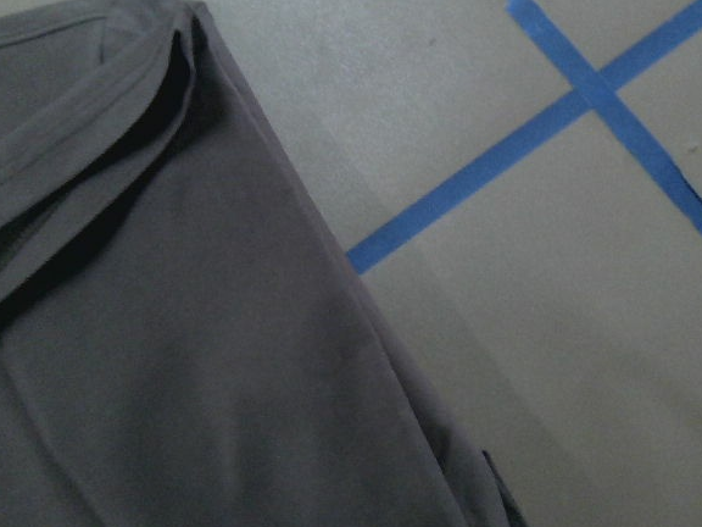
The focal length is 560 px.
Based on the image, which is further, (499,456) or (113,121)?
(113,121)

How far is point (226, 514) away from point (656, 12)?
23.6cm

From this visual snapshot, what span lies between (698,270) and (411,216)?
99mm

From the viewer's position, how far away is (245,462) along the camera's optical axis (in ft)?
0.647

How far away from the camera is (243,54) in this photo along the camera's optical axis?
0.225 metres

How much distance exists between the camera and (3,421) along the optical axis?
0.698 feet

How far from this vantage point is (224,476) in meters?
0.197

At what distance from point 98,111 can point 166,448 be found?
0.135 metres

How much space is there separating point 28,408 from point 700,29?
0.282 m

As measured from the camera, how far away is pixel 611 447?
18.3 cm

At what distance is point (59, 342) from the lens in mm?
215

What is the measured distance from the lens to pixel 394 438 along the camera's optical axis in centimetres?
18.9

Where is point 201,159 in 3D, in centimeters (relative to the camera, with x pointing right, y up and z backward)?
(-5.7, 4.0, -21.8)

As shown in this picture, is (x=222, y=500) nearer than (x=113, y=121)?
Yes

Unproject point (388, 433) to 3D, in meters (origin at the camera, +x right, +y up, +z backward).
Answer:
(0.013, -0.058, -0.190)

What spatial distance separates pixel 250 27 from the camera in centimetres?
22.7

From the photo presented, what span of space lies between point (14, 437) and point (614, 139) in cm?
24.5

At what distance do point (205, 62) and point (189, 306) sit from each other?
0.315ft

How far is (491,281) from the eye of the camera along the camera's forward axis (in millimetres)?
197

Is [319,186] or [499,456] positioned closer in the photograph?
[499,456]

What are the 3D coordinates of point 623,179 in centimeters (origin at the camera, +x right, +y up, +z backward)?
(9.5, 2.9, -19.6)
